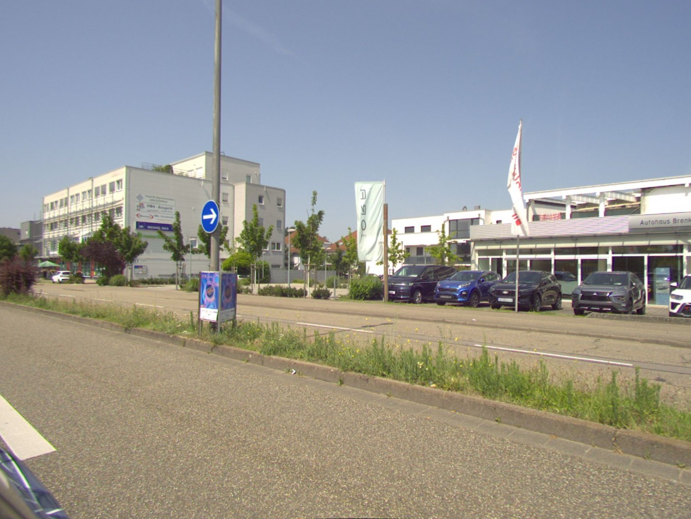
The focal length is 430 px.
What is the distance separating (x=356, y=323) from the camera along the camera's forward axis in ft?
43.4

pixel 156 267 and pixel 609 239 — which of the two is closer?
pixel 609 239

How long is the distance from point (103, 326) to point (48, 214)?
3208 inches

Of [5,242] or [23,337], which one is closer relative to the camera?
[23,337]

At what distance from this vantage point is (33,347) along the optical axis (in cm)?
830

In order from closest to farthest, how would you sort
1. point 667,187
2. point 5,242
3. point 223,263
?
point 667,187 → point 223,263 → point 5,242

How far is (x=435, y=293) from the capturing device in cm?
1888

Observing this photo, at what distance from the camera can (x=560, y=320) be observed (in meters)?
13.3

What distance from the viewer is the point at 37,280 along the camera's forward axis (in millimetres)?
20092

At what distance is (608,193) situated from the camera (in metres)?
26.8

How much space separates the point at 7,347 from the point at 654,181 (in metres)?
29.5

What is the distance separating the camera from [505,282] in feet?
57.1

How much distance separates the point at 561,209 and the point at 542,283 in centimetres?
1680

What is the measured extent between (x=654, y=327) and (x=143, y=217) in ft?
187

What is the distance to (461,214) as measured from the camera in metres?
53.5

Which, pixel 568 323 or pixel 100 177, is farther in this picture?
pixel 100 177

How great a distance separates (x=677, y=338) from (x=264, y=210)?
60820 millimetres

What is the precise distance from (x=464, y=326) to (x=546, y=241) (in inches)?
544

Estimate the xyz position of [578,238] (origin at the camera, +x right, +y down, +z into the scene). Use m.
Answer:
(12.51, -1.09, 22.66)

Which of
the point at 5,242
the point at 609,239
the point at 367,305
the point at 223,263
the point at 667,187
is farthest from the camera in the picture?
the point at 5,242

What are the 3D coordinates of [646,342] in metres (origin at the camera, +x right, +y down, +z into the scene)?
(6.90, 1.84, 9.60)

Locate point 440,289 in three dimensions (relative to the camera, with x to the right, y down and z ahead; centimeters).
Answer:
(418, 129, 1881)

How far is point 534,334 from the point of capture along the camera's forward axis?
11.1 meters
